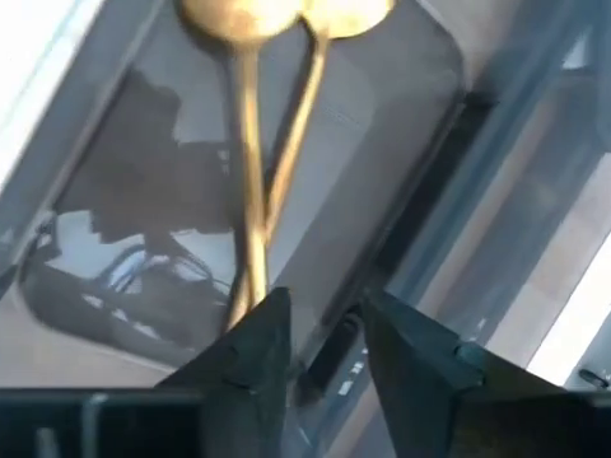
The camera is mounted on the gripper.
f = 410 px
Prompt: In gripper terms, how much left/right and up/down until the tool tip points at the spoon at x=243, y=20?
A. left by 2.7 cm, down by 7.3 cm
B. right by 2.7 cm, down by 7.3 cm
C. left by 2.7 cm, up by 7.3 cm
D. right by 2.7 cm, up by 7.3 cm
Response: C

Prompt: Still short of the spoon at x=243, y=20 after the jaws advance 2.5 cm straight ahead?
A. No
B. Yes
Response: B

